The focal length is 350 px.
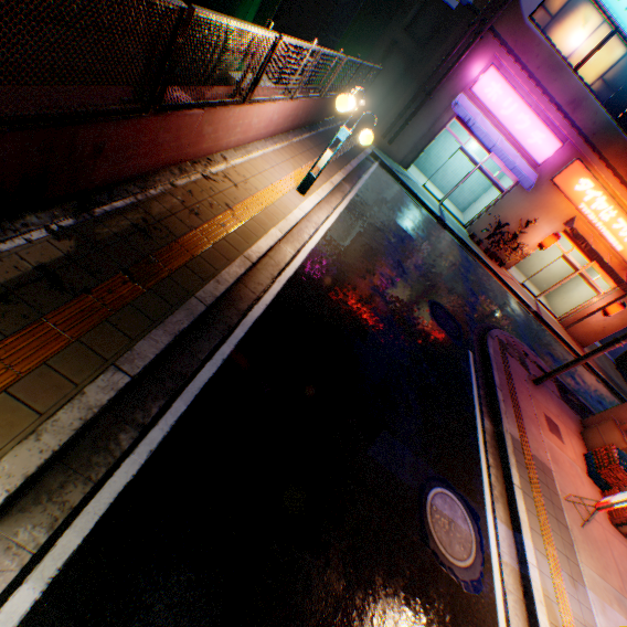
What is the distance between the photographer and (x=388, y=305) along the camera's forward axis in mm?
8193

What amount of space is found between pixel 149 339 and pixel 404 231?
34.4 feet

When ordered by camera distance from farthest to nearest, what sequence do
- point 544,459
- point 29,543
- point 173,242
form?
point 544,459, point 173,242, point 29,543

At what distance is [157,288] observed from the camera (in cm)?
422

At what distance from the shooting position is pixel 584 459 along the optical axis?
934 centimetres

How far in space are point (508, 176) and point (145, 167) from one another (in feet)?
55.5

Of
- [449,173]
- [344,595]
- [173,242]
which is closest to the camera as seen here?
[344,595]

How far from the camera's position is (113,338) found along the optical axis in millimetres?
3527

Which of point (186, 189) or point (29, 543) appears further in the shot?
point (186, 189)

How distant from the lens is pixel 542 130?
1522 centimetres

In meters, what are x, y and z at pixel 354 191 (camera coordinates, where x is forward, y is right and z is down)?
(11.66, 1.36, -3.96)

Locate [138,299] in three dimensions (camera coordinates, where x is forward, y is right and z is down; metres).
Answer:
(3.97, -1.94, -0.15)

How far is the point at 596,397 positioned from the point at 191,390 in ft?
60.8

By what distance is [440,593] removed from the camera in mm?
4267

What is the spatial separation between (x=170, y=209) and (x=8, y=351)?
2964mm

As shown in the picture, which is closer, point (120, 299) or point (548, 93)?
point (120, 299)

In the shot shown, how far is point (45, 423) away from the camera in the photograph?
2776mm

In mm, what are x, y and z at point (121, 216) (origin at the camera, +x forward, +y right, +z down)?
(4569, -2414, -1214)

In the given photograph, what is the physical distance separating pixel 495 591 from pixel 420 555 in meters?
1.53

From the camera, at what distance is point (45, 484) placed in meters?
2.70

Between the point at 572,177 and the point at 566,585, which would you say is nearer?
the point at 566,585

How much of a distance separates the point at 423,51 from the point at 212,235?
15436 millimetres

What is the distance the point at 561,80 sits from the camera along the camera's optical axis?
14196 millimetres
